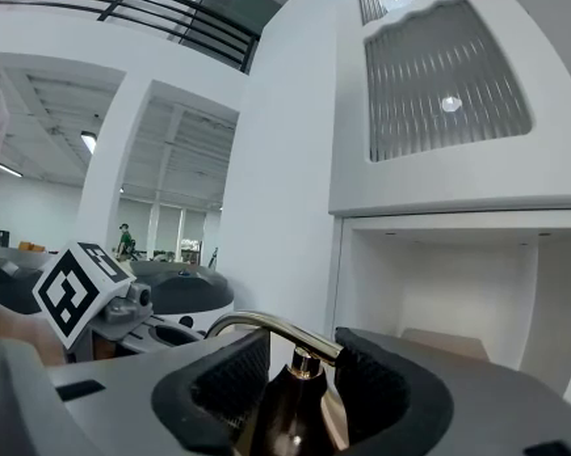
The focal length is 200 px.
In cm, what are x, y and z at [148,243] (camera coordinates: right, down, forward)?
(-401.6, 42.9, 532.2)

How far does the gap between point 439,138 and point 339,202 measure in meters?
0.14

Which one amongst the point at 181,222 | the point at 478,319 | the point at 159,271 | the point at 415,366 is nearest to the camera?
the point at 415,366

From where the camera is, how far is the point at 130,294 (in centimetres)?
17.4

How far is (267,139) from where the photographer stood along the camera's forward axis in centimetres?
108.9

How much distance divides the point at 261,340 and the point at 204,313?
0.71m

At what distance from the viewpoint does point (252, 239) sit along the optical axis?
3.431 ft

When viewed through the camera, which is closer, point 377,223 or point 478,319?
point 377,223

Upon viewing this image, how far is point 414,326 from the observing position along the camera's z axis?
1.124ft

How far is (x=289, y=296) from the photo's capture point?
0.74 meters

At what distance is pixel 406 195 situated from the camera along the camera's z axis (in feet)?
0.60

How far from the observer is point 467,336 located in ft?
0.84

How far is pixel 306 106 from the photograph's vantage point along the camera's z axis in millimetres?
828

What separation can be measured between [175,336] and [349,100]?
38.5cm

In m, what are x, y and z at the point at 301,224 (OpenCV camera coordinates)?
(0.058, -0.012, 0.738)

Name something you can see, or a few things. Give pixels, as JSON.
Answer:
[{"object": "brass cap", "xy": [286, 419]}]

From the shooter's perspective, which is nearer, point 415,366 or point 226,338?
point 415,366

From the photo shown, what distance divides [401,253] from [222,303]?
0.68 metres
